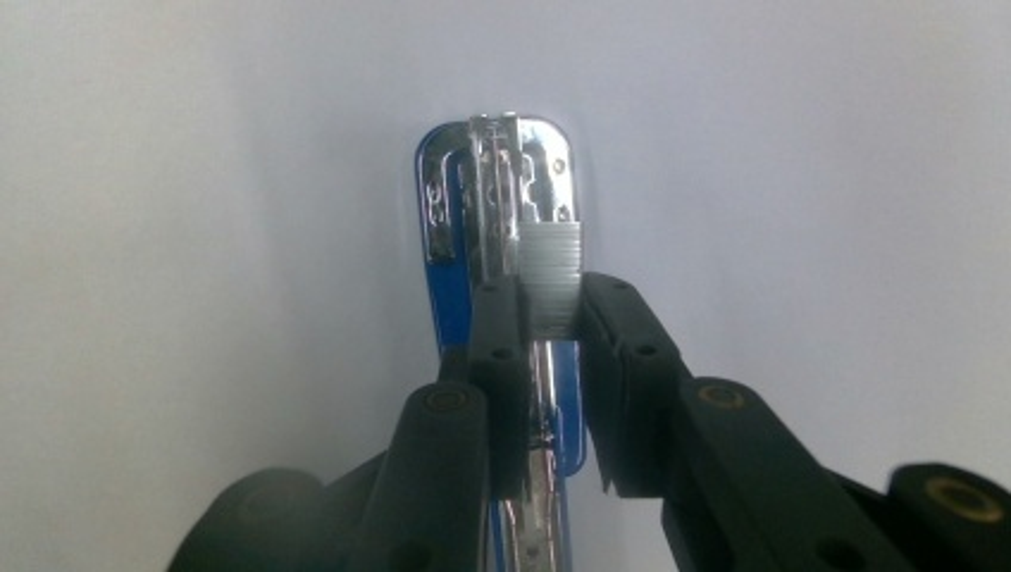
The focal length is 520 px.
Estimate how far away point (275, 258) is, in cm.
19.4
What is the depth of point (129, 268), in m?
0.19
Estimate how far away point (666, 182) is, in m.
0.20
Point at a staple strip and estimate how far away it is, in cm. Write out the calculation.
Location: (551, 270)
Opposite edges: (549, 222), (549, 339)
Span in the image = 339 - 222 = 117 px
Physical span ≈ 2.4 cm
Distance from the camera = focal length × physical span / span in the image = 520 × 2.4 / 117 = 10.7 cm
